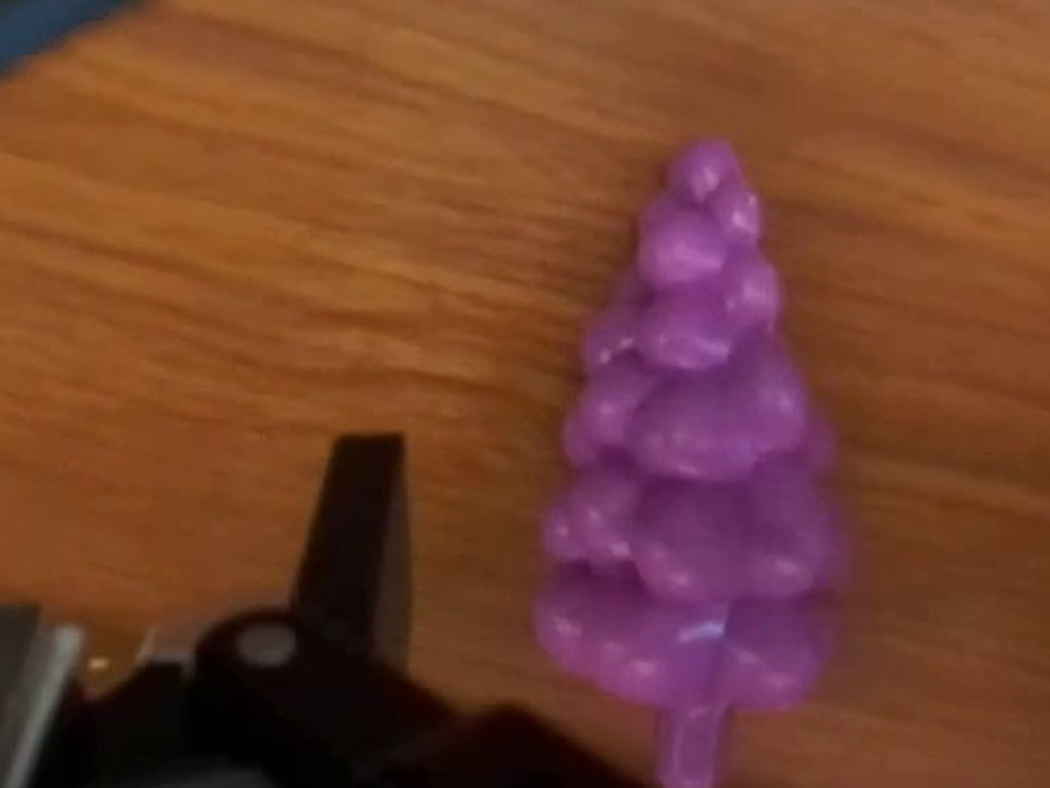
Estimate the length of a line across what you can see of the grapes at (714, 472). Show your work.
True size ≈ 3.3 cm
Opposite edges: (564, 451), (830, 489)
Size in pixels = √((830 − 564)² + (489 − 451)²) = 269 px
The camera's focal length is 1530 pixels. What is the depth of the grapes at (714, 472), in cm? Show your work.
Depth = focal length × true size / size in pixels = 1530 × 3.3 / 269 = 18.8 cm
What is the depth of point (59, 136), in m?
0.216
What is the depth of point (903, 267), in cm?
21.6
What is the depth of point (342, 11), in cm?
21.2
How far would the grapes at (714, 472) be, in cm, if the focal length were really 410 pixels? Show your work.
Depth = focal length × true size / size in pixels = 410 × 3.3 / 269 = 5.0 cm
